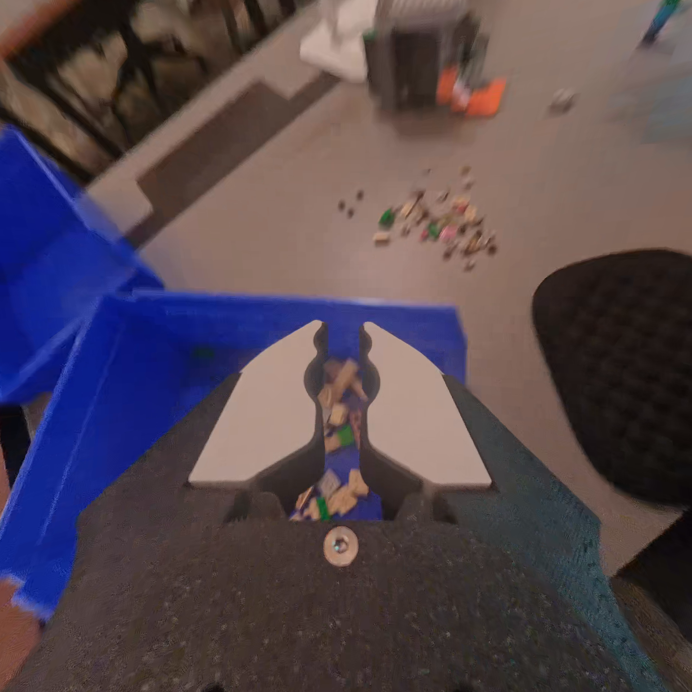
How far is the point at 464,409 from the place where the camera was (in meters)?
0.08

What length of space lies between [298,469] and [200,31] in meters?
3.04

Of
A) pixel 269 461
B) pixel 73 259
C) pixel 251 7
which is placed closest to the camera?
pixel 269 461

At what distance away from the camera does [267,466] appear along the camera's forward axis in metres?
0.07

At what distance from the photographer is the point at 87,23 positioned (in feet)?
3.47

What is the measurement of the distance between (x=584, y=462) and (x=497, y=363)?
0.09 metres

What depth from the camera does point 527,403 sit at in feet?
0.77

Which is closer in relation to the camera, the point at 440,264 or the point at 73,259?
the point at 440,264

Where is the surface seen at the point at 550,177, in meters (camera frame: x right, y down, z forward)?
(0.202, -0.167, 0.287)

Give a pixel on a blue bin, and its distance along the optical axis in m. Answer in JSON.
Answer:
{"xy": [262, 299], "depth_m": 0.199}

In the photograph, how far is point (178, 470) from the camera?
0.06 meters

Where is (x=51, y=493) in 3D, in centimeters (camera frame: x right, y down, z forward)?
(-22.0, 11.0, 21.6)

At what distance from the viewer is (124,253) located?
30.1 cm

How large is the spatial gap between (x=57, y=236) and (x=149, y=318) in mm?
347

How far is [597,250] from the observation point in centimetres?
25.5

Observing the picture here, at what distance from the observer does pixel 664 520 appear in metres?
0.19

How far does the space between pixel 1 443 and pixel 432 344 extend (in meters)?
0.48

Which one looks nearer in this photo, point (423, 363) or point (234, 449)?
point (234, 449)
